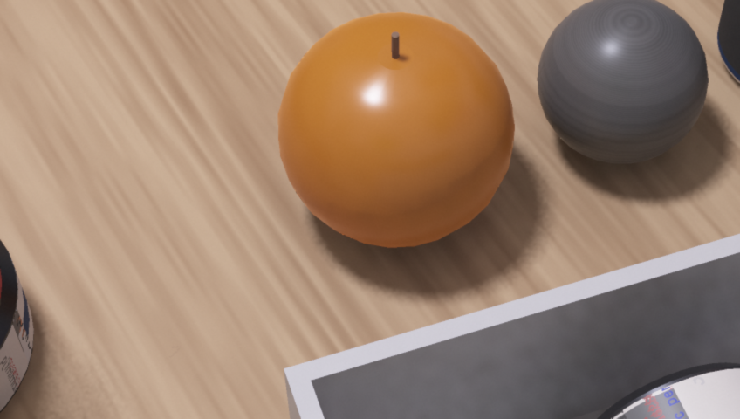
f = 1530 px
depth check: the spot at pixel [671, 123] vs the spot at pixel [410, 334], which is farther the spot at pixel [671, 123]
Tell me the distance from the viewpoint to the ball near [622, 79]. 50.9 cm
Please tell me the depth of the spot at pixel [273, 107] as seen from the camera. 57.3 cm
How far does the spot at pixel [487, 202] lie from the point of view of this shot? 51.2 cm
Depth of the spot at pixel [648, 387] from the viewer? 42.5 cm
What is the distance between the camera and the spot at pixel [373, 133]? 48.0 cm
